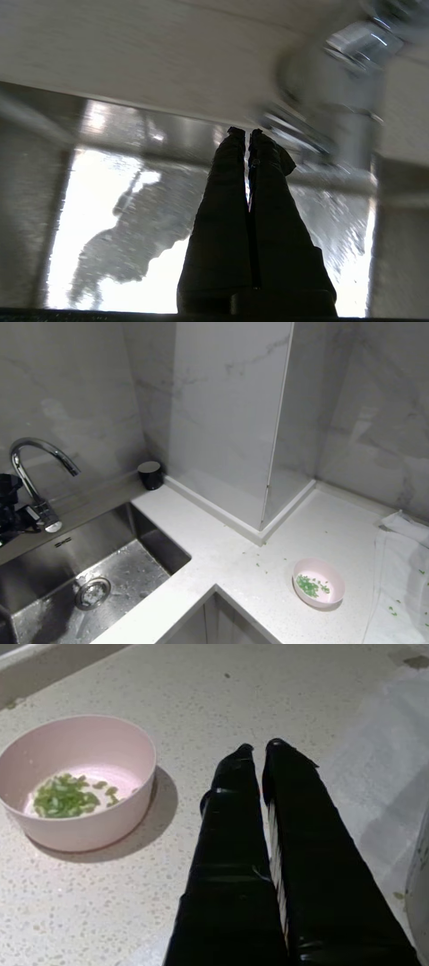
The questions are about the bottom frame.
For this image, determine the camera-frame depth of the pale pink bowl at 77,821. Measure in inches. Roughly 14.9 inches from the viewpoint.
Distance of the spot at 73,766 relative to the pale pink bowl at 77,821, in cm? Straight line: 10.7 centimetres.
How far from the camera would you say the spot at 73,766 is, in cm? Roughly 47.3 centimetres from the viewpoint.
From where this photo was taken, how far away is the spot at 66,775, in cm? 47.0 centimetres.
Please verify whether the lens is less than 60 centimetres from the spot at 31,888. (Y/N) Y.
